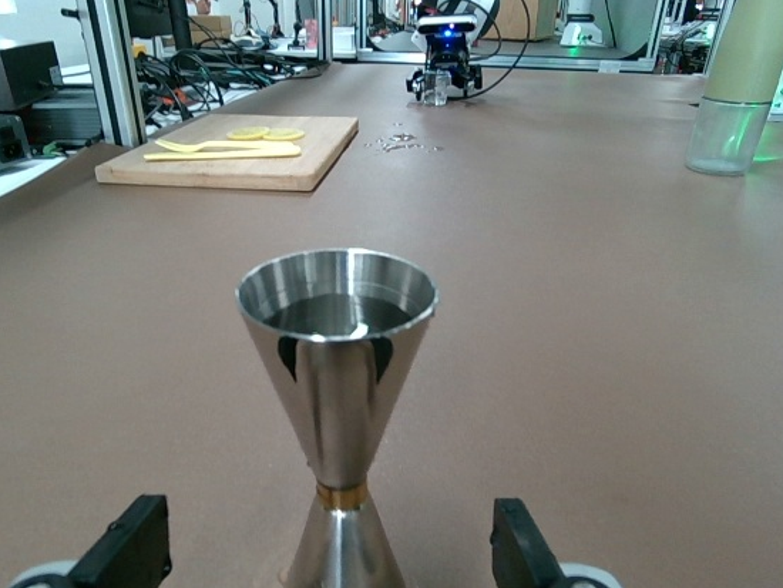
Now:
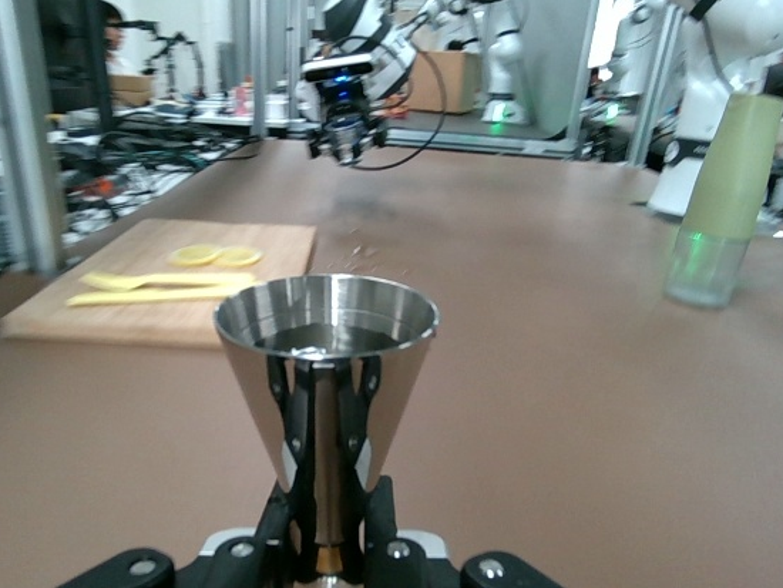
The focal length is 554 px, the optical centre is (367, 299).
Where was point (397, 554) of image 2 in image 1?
on the gripper
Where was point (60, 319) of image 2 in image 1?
[138, 168]
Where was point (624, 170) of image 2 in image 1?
[696, 80]
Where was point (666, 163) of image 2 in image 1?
hidden
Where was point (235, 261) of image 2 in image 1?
[280, 136]
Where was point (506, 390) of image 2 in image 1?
[497, 219]
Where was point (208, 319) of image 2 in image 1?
[252, 170]
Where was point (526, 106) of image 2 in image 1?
[606, 27]
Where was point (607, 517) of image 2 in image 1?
[552, 285]
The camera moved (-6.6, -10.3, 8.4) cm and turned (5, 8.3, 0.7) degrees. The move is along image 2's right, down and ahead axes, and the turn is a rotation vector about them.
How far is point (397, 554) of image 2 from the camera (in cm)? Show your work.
Match in image 1: it moves with the camera, so can't triangulate
Estimated depth: about 11.6 cm
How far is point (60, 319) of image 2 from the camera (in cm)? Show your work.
Match in image 1: (138, 168)
Lens distortion: small
With the camera's turn undone = (138, 168) rotated by (-5, -8.3, -0.7) degrees = (41, 214)
Disparity in y = 214 - 319 = -105 px
Pixels from centre = 214 - 299 = -85 px
Depth = (focal length * move down - pixels from centre * move ahead) / disparity = (554 * (-10.3) - (-85) * 8.4) / (-105) = (-5706.2 - (-714)) / (-105) = -4992.2 / (-105) = 47.5 cm
